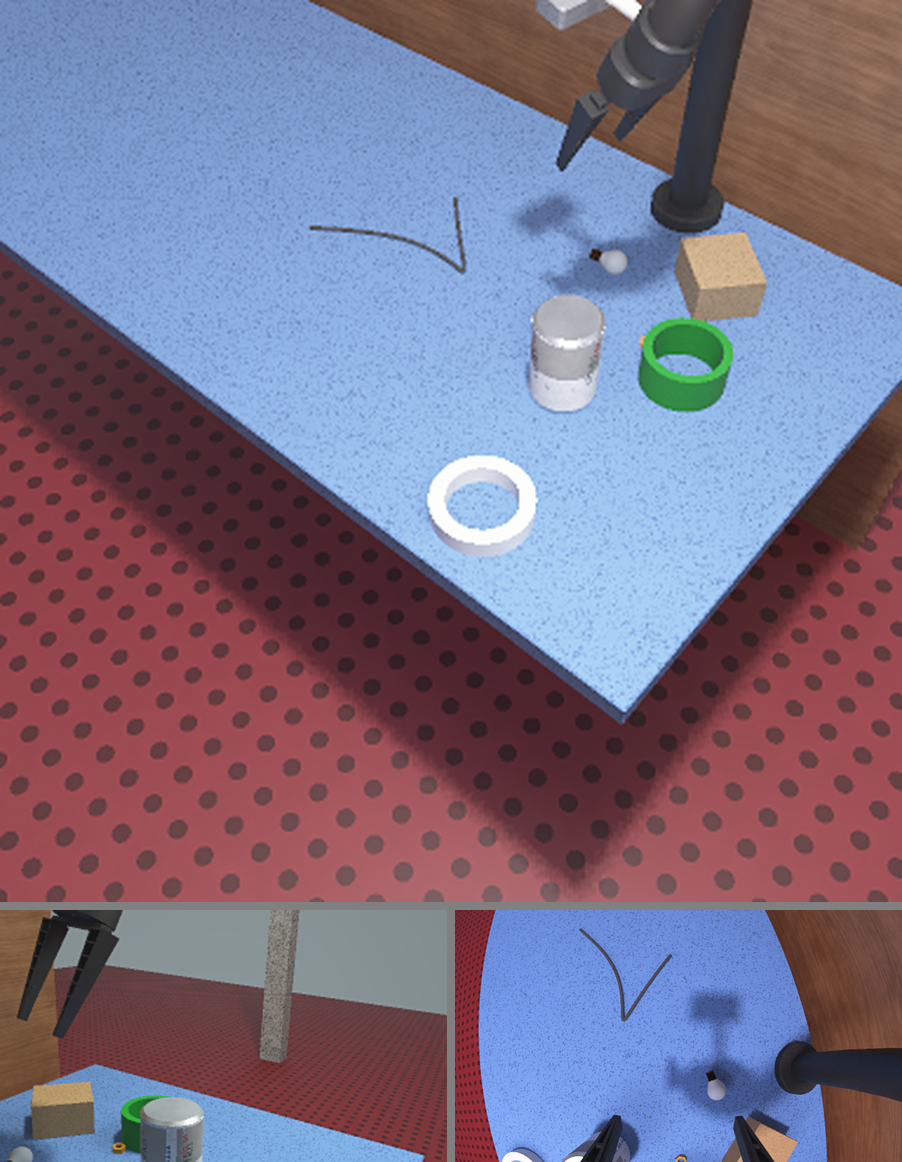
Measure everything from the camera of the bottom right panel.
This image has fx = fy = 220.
distance from camera to the box at x=769, y=1140? A rough figure will do. 11 inches
how far between the bulb at x=715, y=1086 and the surface at x=862, y=939
A rough figure will do. 15 inches
distance from camera to the bulb at x=715, y=1086? A rough figure will do. 12 inches
Along the viewing direction, how far away is the nut at x=680, y=1157? A rough figure will do. 12 inches
Give the depth of the surface at x=793, y=1154 relative to the camera. A rough figure will do. 13 inches
Is the surface at x=760, y=1053 at a shallower depth than the surface at x=456, y=984? yes
Is the surface at x=862, y=939 less than 8 inches out from the lens? no
